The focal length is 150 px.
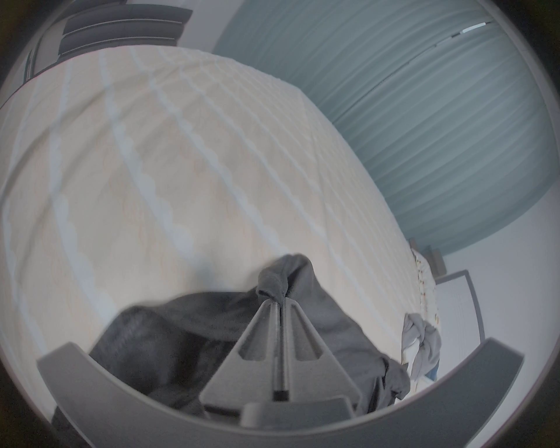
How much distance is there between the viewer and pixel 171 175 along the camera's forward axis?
0.11 meters

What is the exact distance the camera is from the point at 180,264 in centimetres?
9.4

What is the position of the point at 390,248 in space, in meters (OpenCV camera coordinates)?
(0.425, 0.097, 0.489)

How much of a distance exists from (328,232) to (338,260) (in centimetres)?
4.5

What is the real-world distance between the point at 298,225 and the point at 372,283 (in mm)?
220

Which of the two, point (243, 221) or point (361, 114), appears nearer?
point (243, 221)

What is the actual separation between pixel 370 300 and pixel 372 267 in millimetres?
84

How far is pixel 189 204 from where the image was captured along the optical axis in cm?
11.5

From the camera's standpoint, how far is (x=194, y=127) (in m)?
0.15

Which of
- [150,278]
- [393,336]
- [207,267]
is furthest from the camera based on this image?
[393,336]

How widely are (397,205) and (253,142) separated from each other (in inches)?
56.35

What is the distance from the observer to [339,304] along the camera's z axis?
0.18 meters

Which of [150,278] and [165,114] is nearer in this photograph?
[150,278]

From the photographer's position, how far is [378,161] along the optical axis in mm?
1039

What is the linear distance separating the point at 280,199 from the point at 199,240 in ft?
0.36

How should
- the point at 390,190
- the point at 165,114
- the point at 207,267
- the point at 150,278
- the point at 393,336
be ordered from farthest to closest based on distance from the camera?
the point at 390,190, the point at 393,336, the point at 165,114, the point at 207,267, the point at 150,278

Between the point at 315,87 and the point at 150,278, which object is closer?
the point at 150,278

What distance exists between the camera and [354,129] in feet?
3.28

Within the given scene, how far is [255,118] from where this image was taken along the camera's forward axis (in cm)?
24.2

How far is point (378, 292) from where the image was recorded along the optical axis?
274 mm

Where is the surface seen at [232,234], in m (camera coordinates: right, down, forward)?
(-0.041, 0.010, 0.130)

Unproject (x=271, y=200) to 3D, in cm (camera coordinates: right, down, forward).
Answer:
(-0.9, -2.7, 17.9)

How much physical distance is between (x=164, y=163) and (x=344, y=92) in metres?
1.36
